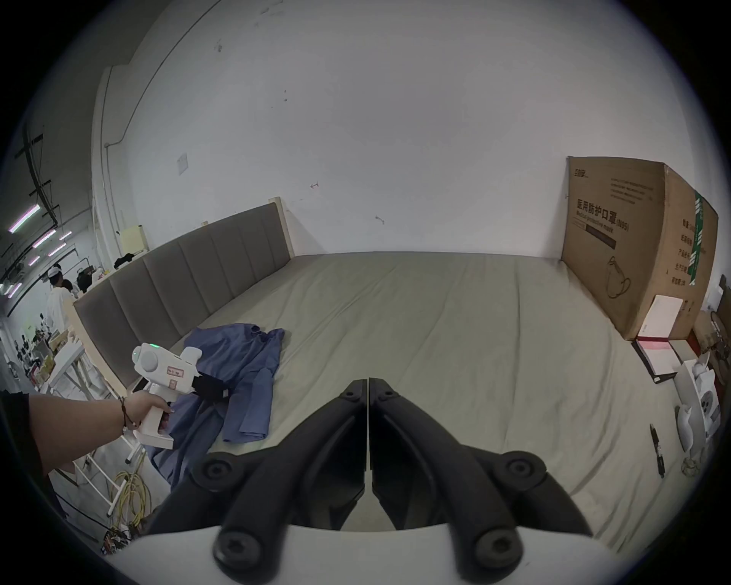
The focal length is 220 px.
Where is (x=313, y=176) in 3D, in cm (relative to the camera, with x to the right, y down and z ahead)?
(-27.3, -61.9, 102.1)

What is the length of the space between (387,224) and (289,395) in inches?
34.65

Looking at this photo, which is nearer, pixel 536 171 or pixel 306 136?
pixel 536 171

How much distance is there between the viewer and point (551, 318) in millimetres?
455

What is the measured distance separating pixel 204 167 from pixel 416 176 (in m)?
1.619

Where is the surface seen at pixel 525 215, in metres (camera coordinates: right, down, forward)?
(0.722, -0.350, 0.763)

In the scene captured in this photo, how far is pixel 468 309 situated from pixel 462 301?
39 mm

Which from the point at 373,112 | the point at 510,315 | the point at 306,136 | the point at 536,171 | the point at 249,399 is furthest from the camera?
the point at 306,136

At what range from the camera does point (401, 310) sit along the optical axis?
2.009ft

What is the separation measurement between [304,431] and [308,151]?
1.224 meters

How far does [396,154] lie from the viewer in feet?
2.762

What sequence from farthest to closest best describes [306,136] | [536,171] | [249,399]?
1. [306,136]
2. [536,171]
3. [249,399]

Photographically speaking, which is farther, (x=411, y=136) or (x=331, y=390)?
(x=411, y=136)

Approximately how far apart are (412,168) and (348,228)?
451 millimetres

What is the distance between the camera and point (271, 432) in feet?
1.056

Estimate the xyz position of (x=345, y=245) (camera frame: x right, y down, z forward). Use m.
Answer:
(-0.112, -0.265, 1.176)

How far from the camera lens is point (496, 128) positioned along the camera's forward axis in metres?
0.623

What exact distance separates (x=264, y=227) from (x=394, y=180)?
0.719m

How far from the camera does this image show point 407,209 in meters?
0.959

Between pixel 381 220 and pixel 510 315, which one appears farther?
pixel 381 220

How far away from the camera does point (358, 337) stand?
1.767ft

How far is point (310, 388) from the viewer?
0.412 meters

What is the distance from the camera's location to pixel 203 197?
1.378 meters
